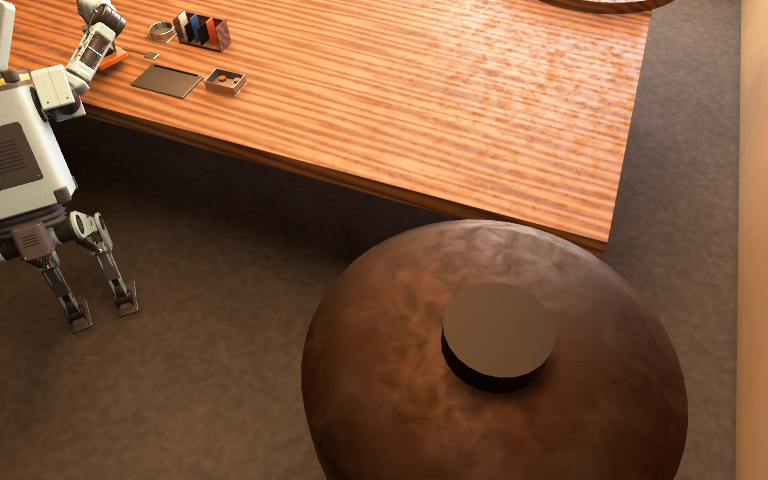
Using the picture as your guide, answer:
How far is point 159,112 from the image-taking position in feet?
7.989

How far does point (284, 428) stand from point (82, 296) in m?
1.216

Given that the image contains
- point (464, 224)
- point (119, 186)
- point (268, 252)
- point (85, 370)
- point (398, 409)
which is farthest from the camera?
point (119, 186)

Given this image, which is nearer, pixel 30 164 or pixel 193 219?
pixel 30 164

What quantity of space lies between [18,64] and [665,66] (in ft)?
12.527

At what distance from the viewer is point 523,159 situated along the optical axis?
7.353ft

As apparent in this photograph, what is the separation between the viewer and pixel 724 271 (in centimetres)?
296.9

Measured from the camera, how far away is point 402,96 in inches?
98.04

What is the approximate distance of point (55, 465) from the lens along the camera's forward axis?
238.5cm

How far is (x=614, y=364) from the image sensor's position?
1433 mm

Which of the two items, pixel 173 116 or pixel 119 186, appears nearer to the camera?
pixel 173 116

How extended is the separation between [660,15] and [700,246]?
2264 mm

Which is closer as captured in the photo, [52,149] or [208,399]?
[52,149]

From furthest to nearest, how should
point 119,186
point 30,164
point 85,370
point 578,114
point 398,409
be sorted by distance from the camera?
point 119,186, point 85,370, point 578,114, point 30,164, point 398,409

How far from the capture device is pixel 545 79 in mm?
2558

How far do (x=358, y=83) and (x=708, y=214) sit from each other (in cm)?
202.7

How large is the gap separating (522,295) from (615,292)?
284mm

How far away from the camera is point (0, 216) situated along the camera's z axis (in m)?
2.031

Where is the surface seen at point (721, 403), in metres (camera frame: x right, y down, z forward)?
(1.420, 0.688, 2.529)

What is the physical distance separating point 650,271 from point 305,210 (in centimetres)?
179.3

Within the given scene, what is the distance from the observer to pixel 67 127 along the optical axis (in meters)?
3.712

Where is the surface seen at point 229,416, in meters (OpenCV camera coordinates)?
(-0.645, 0.737, 2.509)

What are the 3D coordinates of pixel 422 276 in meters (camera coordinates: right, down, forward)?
(0.103, 0.097, 1.603)
